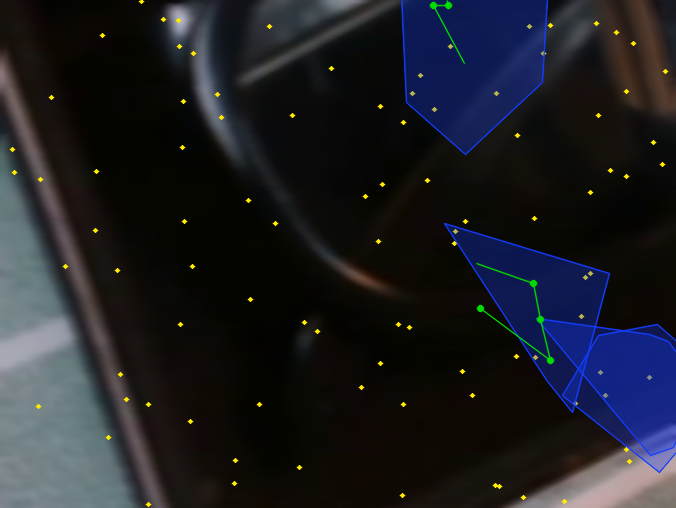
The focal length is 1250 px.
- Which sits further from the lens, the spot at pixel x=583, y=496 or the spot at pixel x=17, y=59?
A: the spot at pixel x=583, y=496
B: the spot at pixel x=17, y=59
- A
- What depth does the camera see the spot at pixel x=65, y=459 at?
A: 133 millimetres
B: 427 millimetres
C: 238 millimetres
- A
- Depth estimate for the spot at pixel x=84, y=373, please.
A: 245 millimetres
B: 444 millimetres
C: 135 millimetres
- C
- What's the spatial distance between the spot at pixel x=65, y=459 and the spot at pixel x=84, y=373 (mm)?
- 9 millimetres
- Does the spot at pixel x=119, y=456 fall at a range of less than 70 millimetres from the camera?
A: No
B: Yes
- A
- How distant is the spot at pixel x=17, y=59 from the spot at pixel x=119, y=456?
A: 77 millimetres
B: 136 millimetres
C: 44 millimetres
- C
